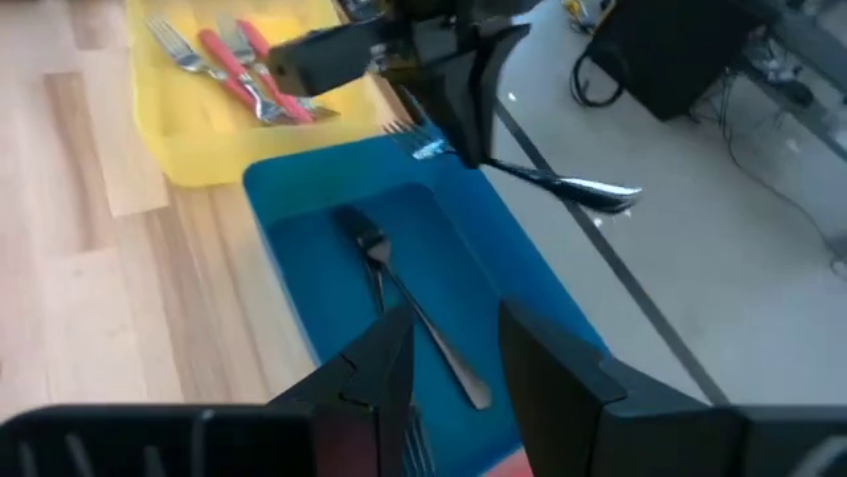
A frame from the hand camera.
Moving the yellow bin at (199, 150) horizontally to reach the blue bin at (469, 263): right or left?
right
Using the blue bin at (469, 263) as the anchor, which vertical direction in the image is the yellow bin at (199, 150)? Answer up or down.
up
